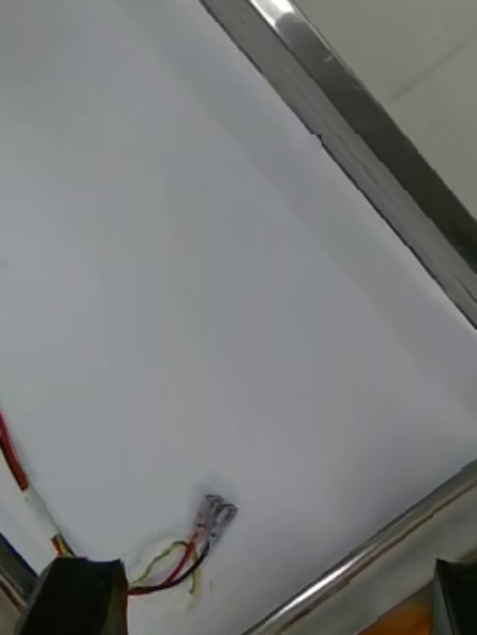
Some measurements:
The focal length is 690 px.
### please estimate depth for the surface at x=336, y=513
The estimated depth of the surface at x=336, y=513 from the camera is 29.0 centimeters.

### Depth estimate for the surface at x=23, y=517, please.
In camera coordinates, the surface at x=23, y=517 has a depth of 30.9 centimeters.

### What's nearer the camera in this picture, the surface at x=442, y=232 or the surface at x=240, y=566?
Of the surface at x=442, y=232 and the surface at x=240, y=566, the shallower in depth is the surface at x=442, y=232.

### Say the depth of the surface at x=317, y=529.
The surface at x=317, y=529 lies at roughly 29.3 centimeters from the camera.

